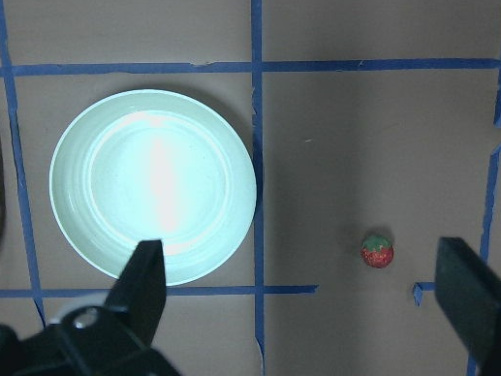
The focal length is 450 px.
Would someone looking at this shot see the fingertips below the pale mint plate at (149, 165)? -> Yes.
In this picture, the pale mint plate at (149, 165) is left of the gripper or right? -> Left, as far as I can tell.
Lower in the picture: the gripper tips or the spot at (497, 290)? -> The spot at (497, 290) is lower in the picture.
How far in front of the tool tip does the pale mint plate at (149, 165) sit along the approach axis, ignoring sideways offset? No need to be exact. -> 28 centimeters forward.
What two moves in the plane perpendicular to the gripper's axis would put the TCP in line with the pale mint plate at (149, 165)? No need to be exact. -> Move 13 centimeters left and 4 centimeters down.
